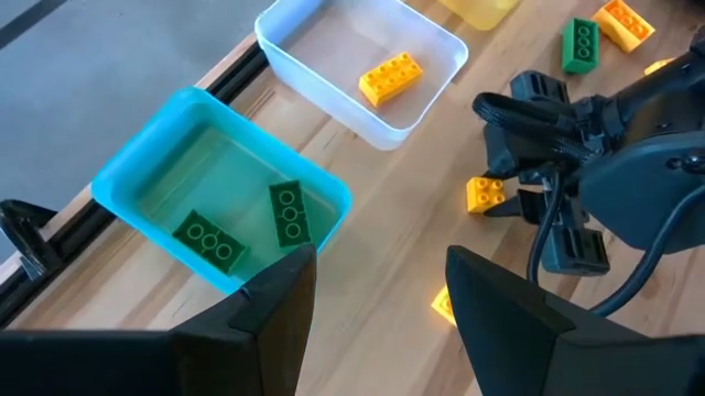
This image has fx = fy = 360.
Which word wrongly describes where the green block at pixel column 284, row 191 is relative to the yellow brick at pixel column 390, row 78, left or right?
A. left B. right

B. right

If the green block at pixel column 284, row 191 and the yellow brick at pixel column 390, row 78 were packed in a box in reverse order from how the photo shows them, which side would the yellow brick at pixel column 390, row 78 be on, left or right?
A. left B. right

A. left

